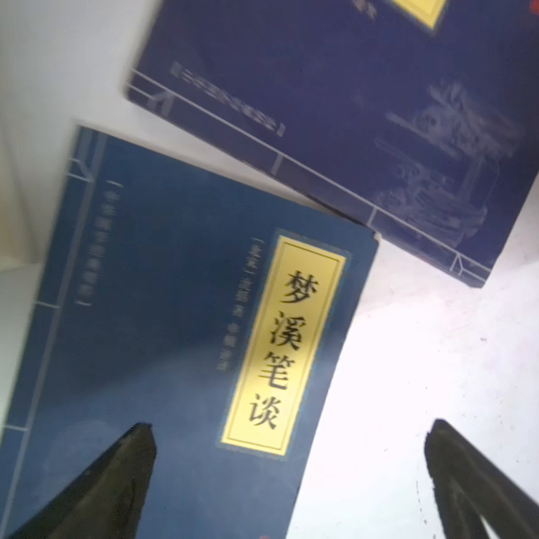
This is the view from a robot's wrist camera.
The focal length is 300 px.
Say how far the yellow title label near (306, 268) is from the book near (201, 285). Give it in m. 0.05
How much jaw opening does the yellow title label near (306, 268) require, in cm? 3
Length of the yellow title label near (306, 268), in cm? 10
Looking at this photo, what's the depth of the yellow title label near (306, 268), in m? 0.14
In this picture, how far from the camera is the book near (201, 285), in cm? 13
